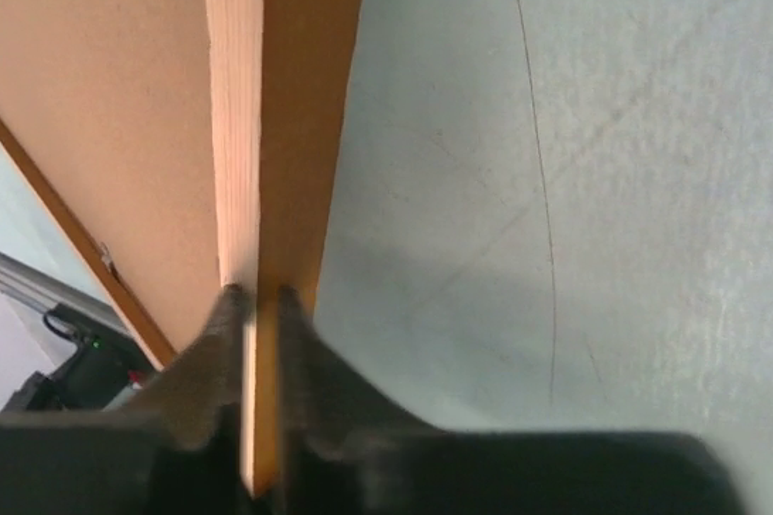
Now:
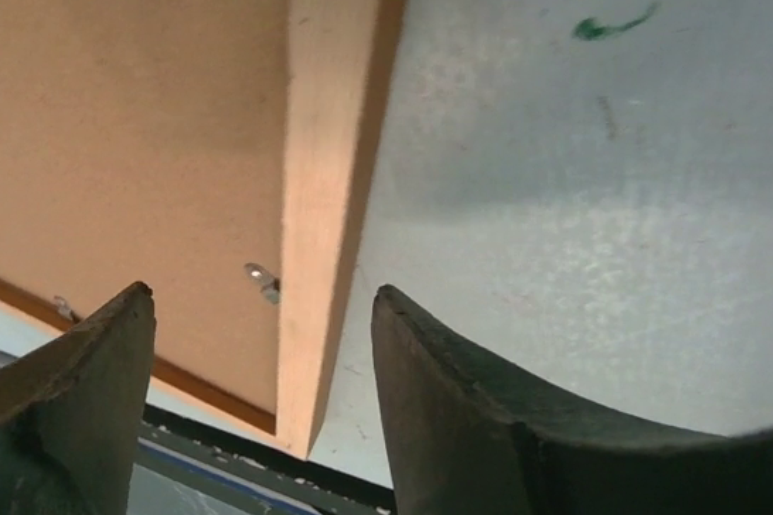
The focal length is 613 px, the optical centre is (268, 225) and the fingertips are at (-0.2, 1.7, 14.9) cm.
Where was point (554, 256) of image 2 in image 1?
[748, 265]
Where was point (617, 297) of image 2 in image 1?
out of view
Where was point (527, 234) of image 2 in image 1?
[726, 242]
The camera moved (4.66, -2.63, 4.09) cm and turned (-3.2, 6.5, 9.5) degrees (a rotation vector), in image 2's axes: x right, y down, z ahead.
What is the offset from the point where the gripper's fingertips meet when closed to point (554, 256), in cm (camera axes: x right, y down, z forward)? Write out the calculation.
In image 1: (748, 265)
Lens distortion: small
Corrected for the turn = (748, 265) rotated by (3.2, -6.5, -9.5) degrees = (643, 161)
Parallax in y = 161 − 256 = -95 px
Pixels from centre = 161 − 225 = -64 px
Depth = (focal length × move down − pixels from centre × move ahead) / parallax = (613 × (-2.63) − (-64) × 4.09) / (-95) = (-1612.19 − (-261.76)) / (-95) = -1350.43 / (-95) = 14.2 cm
Right of the camera = (x − centre x) × depth / focal length = (554 − 268) × 14.2 / 613 = 6.6 cm
Down from the camera = (y − centre y) × depth / focal length = (256 − 225) × 14.2 / 613 = 0.7 cm
From the fingertips = (right, down, depth) − fingertips = (6.6, 0.7, 14.2) − (-0.2, 1.7, 14.9) = (6.8, -1.0, -0.7) cm
Would closing now pinch that exact spot? no
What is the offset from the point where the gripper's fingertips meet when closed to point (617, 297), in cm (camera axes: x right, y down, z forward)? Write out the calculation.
In image 1: out of view, so can't triangulate
Estimated depth ≈ 14.1 cm
Right of the camera = (x − centre x) × depth / focal length = (617 − 268) × 14.1 / 613 = 8.0 cm
Down from the camera = (y − centre y) × depth / focal length = (297 − 225) × 14.1 / 613 = 1.7 cm
From the fingertips = (right, down, depth) − fingertips = (8.0, 1.7, 14.1) − (-0.2, 1.7, 14.9) = (8.2, 0.0, -0.8) cm
Would closing now pinch that exact spot? no
